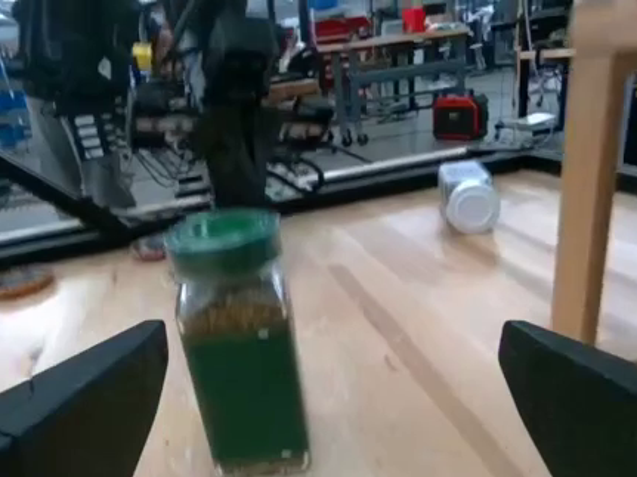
- If this image loads line by line from the bottom up, which of the white-capped jar @ <464, 182> or the green-lidded jar @ <235, 312> appears on screen first? Answer in JSON.
- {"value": "the green-lidded jar"}
- If someone behind the camera can't find the white-capped jar @ <464, 182>, should I say check to the left or right of the green-lidded jar @ <235, 312>? Answer in JSON.
- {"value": "right"}
- From the camera's viewpoint, on which side of the white-capped jar @ <464, 182> is the green-lidded jar @ <235, 312> located: left or right? Answer in JSON.
- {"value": "left"}
